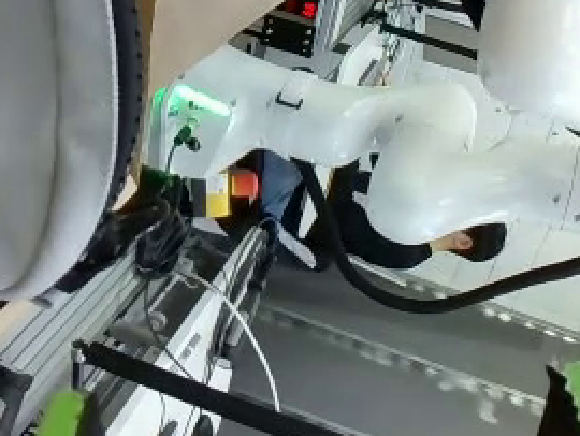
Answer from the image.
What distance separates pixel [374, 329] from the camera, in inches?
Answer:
169.5 inches
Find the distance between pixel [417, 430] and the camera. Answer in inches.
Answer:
143.9 inches
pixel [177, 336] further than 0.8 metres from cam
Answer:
yep
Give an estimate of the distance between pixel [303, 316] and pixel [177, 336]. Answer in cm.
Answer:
322.4 centimetres
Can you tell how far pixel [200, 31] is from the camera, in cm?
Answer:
64.3 centimetres
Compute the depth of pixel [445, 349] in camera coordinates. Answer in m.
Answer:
4.242 metres
